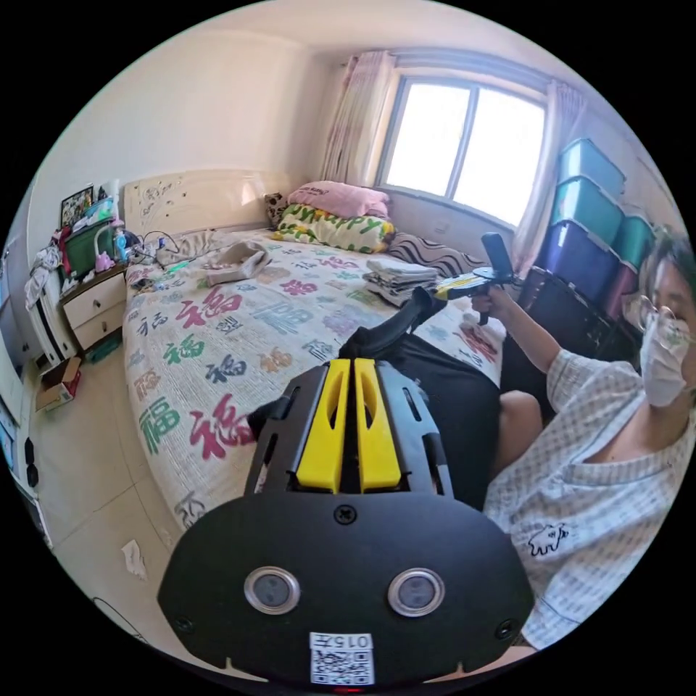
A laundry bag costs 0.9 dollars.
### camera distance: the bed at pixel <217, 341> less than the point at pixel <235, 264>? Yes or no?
yes

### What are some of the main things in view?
Bed, pillows, window, curtains, nightstand, storage bins, person, grippers

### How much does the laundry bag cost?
0.9 dollars

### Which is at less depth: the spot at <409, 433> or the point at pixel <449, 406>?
the spot at <409, 433>

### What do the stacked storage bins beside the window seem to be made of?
Plastic

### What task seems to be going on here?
Someone seems to be handling and folding clothes on a bed using hand-held grippers.

